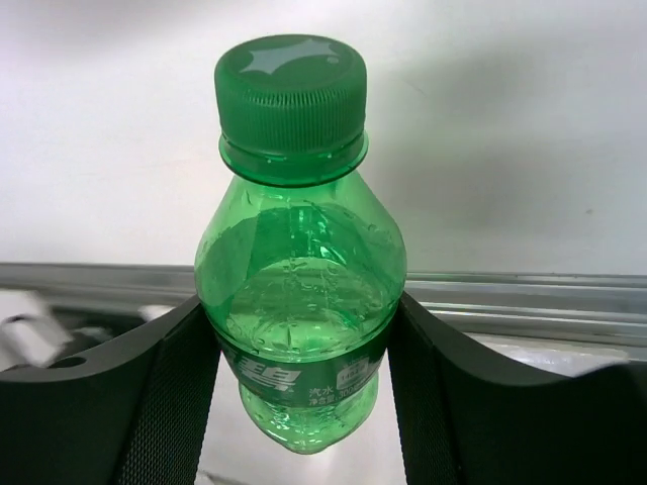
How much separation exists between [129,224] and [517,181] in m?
0.298

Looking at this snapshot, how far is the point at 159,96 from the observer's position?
24.3 centimetres

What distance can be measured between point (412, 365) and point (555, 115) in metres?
0.137

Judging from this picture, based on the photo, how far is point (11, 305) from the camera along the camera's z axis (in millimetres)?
542

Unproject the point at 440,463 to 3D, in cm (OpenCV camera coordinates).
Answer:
(2.4, 4.5, 8.2)

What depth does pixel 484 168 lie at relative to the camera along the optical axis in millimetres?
199

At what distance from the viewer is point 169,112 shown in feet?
0.814

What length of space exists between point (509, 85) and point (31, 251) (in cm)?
48.7

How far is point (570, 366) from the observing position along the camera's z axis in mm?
257

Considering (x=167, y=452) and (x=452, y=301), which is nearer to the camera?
(x=167, y=452)

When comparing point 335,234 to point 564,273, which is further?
point 564,273

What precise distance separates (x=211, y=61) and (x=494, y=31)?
144mm

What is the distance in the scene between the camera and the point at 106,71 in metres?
0.245

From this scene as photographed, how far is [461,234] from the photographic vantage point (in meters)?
0.228

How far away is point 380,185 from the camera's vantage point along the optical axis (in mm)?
226

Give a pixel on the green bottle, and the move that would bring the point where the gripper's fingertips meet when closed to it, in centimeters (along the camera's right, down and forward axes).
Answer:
(301, 274), offset (0.1, -1.0, -5.4)

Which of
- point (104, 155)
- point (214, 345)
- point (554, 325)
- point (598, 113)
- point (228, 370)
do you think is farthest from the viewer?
point (228, 370)

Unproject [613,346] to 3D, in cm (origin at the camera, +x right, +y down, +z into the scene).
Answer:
(17.6, 5.9, 23.7)
